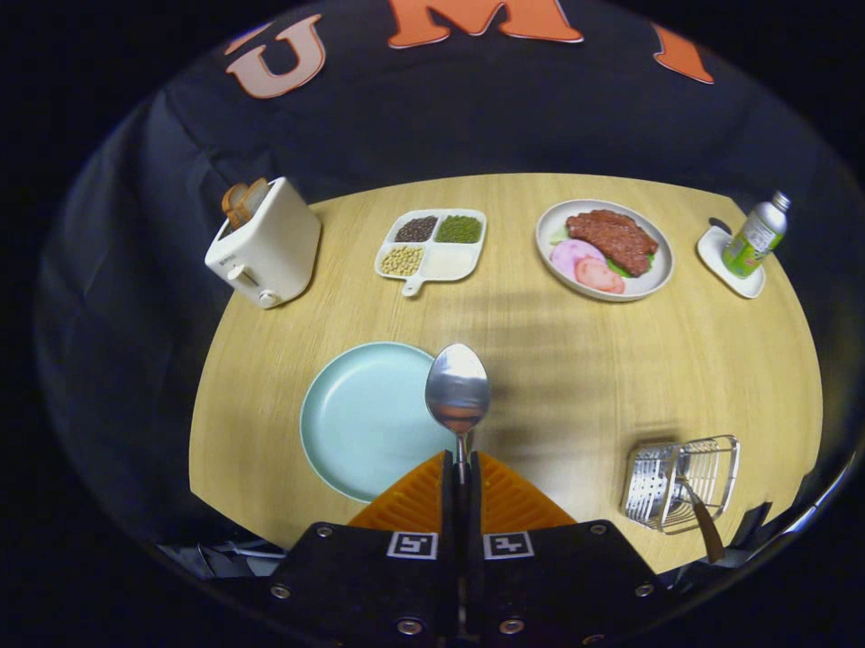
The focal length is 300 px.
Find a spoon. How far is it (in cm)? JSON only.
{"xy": [457, 394], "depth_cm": 14.6}
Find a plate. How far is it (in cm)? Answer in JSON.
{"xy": [372, 435], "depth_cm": 32.1}
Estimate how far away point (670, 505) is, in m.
0.212
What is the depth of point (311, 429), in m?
0.319
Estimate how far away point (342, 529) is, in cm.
6.2
